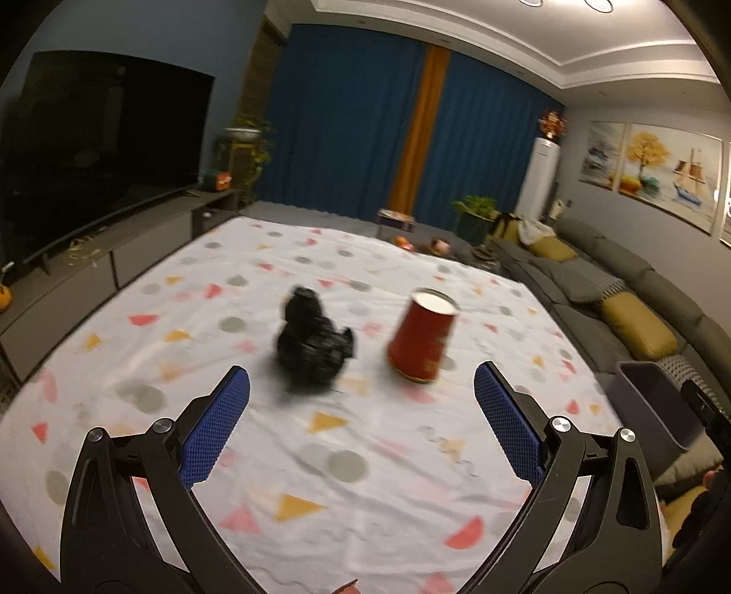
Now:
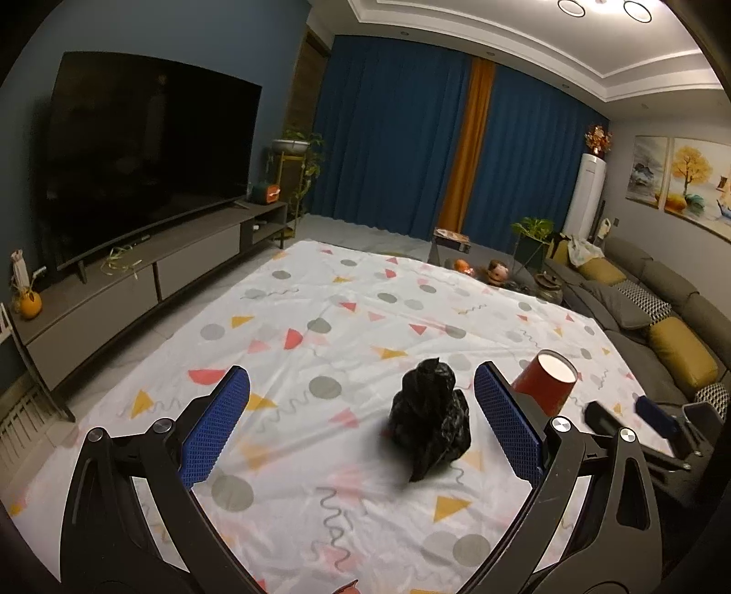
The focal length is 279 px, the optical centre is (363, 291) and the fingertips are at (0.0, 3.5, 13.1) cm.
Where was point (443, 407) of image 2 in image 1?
[309, 325]
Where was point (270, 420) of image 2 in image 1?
[185, 347]
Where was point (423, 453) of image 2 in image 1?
[300, 371]
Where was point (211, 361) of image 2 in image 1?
[147, 309]
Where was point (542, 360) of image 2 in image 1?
[418, 296]
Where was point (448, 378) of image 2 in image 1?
[310, 298]
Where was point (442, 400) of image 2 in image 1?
[305, 317]
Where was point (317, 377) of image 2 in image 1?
[227, 317]
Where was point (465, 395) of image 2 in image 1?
[355, 334]
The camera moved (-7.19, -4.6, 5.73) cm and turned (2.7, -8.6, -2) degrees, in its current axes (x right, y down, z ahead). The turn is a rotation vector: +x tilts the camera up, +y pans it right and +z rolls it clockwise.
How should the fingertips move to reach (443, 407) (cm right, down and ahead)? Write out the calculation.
Match in image 1: (309, 325)
Lens distortion: too large to triangulate
Depth: about 19.5 cm
Right of the camera: about 6.2 cm
Down from the camera: about 9.0 cm
Offset = (right, down, depth) - fingertips = (6.2, 9.0, 19.5) - (0.0, 3.5, 13.1) = (6.2, 5.5, 6.4) cm
Between the fingers? no
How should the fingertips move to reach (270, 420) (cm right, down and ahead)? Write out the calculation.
Match in image 1: (185, 347)
Lens distortion: too large to triangulate
Depth: about 21.5 cm
Right of the camera: about -8.1 cm
Down from the camera: about 11.2 cm
Offset = (right, down, depth) - fingertips = (-8.1, 11.2, 21.5) - (0.0, 3.5, 13.1) = (-8.1, 7.7, 8.4) cm
Between the fingers? no
